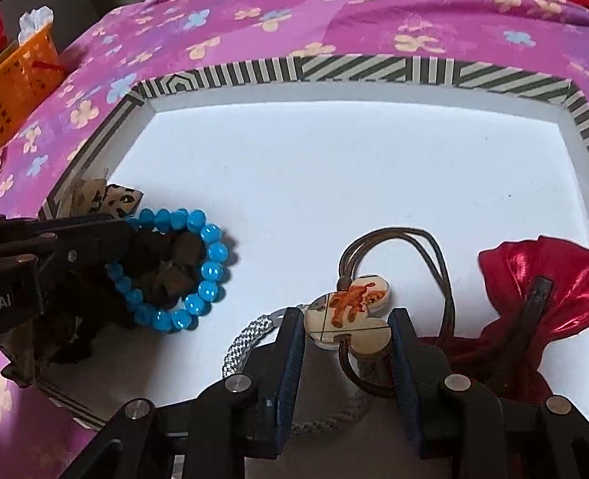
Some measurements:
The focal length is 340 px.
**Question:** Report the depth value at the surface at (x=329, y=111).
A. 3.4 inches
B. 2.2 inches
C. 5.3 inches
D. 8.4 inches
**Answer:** D

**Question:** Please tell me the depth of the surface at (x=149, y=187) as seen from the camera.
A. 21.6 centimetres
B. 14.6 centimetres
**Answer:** A

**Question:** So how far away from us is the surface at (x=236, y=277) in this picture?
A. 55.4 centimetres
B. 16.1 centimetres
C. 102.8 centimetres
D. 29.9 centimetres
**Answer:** B

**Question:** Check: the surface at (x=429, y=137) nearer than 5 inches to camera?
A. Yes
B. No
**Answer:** B

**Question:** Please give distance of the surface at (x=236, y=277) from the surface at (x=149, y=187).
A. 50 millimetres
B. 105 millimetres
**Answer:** B

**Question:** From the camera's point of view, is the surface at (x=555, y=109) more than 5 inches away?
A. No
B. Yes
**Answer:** B

